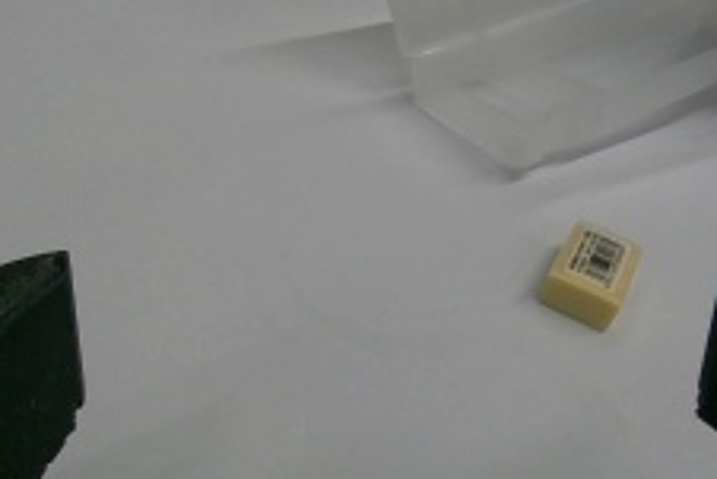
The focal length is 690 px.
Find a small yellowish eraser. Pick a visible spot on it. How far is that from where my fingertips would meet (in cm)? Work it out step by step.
Where the fingertips would meet: pixel (388, 280), depth ≈ 11.4 cm
Small yellowish eraser: pixel (585, 287), depth ≈ 20.7 cm
Ahead = object depth - fingertip depth = 20.7 - 11.4 = 9.3 cm
Right of the fingertips ≈ 6.7 cm
Down from the fingertips ≈ 0.8 cm
Straight-line distance = sqrt(ahead^2 + right^2 + down^2) = sqrt(9.3^2 + 6.7^2 + 0.8^2) = 11.5 cm
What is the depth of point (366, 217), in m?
0.244
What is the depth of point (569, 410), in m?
0.188
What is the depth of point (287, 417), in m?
0.178
